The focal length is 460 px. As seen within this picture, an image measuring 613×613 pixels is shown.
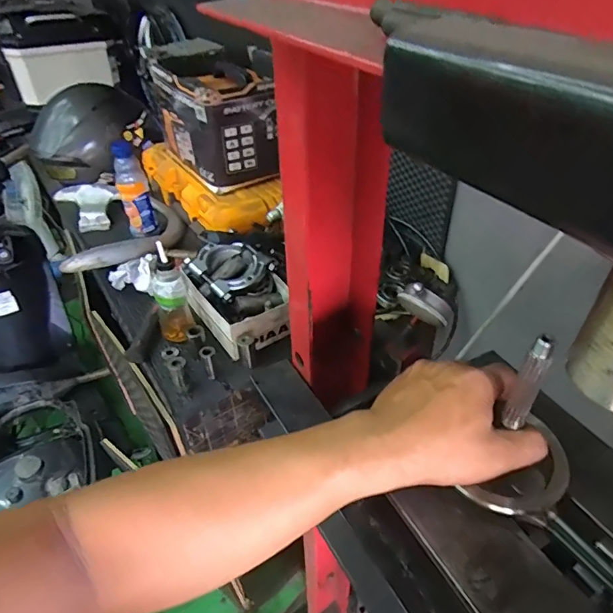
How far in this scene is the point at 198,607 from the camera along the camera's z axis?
4.244 feet

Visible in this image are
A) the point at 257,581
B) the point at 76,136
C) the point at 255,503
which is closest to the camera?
the point at 255,503

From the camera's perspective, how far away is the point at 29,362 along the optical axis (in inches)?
65.60

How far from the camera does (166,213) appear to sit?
1.110 meters

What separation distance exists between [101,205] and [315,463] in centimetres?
105.7

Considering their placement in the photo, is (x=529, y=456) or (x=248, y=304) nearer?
(x=529, y=456)

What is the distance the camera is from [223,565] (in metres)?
0.315

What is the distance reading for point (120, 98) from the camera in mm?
1152

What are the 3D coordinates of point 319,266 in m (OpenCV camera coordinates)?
(0.014, -0.044, 0.506)

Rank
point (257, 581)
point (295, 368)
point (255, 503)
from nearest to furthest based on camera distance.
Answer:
point (255, 503), point (295, 368), point (257, 581)

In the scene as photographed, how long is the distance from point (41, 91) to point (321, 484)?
1828 mm

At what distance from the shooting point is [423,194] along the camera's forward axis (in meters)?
0.855

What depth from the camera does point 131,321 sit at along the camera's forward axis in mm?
950

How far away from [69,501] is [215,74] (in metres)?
1.009

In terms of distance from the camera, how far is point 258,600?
129.0 centimetres

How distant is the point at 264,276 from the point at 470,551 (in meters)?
0.599

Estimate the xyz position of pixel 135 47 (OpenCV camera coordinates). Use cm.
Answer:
(-62.7, -95.2, 170.4)

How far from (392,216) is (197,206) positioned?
420mm

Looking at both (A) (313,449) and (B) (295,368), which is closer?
(A) (313,449)

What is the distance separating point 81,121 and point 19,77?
2.331 feet

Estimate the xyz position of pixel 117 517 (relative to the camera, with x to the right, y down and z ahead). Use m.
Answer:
(-0.121, 0.135, 0.294)

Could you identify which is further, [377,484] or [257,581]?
[257,581]

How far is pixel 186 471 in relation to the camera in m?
0.323
